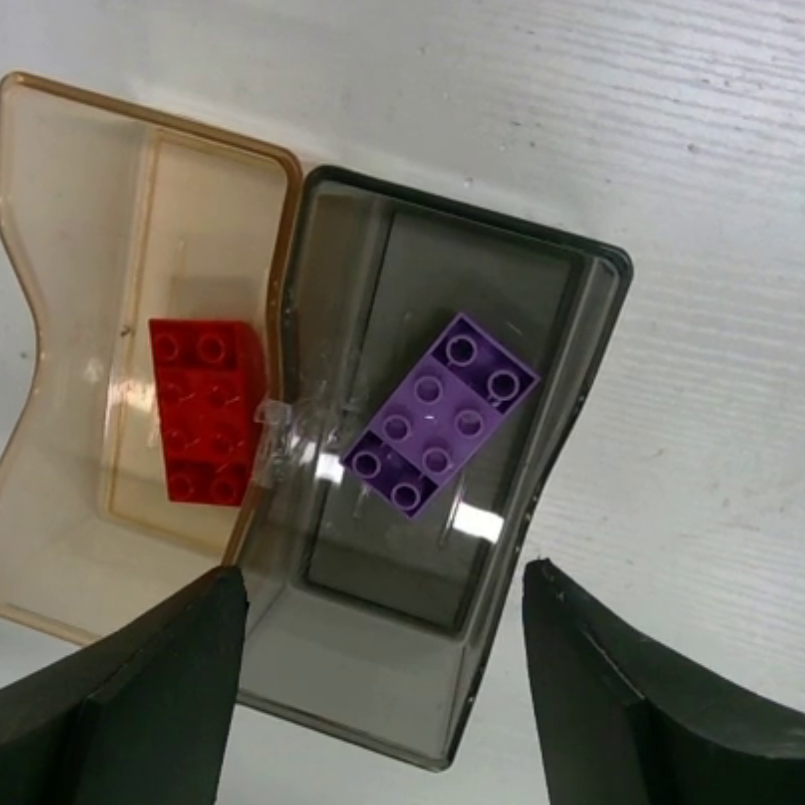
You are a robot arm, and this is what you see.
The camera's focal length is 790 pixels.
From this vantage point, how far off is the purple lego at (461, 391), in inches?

It's roughly 9.3 inches from the lens.

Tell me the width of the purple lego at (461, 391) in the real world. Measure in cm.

My estimate is 3.0 centimeters.

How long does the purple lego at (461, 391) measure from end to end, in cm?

6.0 centimeters end to end.

